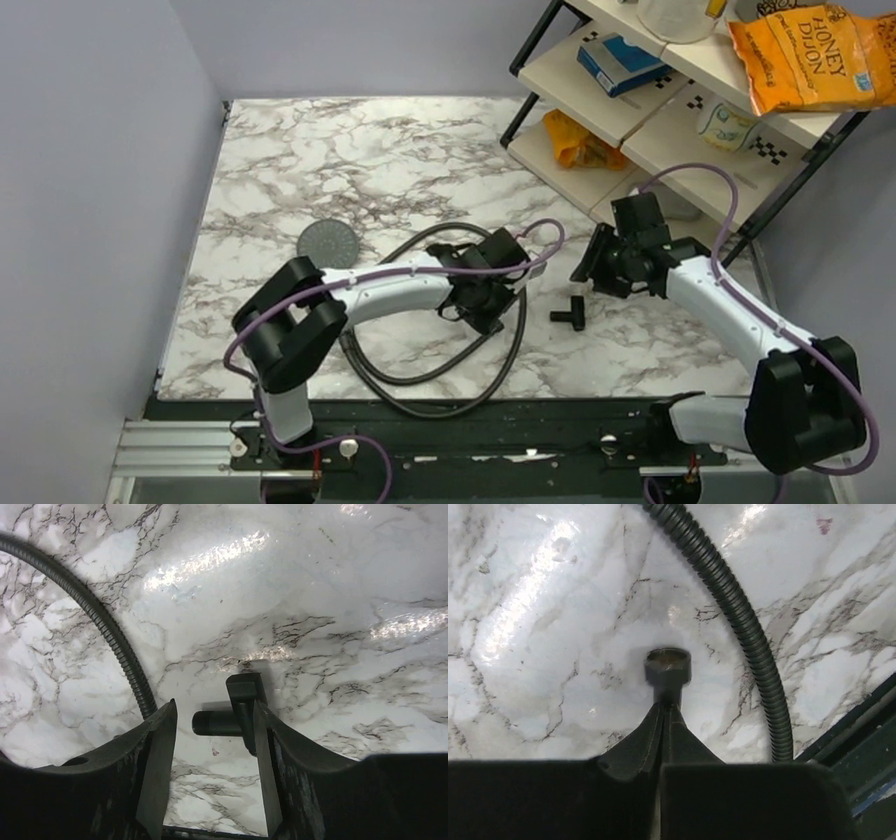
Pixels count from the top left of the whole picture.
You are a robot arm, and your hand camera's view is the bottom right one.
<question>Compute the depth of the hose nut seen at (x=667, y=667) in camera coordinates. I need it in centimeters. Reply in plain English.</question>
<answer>From the viewpoint of this photo, the hose nut seen at (x=667, y=667) is 14.3 centimeters away.</answer>
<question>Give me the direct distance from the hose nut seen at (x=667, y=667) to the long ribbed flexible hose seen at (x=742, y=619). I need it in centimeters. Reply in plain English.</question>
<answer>Measured in 3D, the distance from the hose nut seen at (x=667, y=667) to the long ribbed flexible hose seen at (x=742, y=619) is 4.2 centimeters.</answer>
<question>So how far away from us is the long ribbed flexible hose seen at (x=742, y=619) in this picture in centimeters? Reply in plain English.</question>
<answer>From the lens, the long ribbed flexible hose seen at (x=742, y=619) is about 14.3 centimeters away.</answer>
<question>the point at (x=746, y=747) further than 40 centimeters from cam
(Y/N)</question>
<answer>N.</answer>
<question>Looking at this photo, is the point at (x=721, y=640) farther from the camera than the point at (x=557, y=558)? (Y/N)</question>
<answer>Y.</answer>
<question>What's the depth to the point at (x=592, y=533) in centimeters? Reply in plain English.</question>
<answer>The point at (x=592, y=533) appears at a camera distance of 12.8 centimeters.</answer>
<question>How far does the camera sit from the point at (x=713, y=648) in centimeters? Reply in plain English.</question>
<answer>The point at (x=713, y=648) is at a depth of 16.1 centimeters.</answer>
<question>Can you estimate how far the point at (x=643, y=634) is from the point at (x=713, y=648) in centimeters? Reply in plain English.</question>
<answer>A straight line from the point at (x=713, y=648) to the point at (x=643, y=634) would be 3.9 centimeters long.</answer>
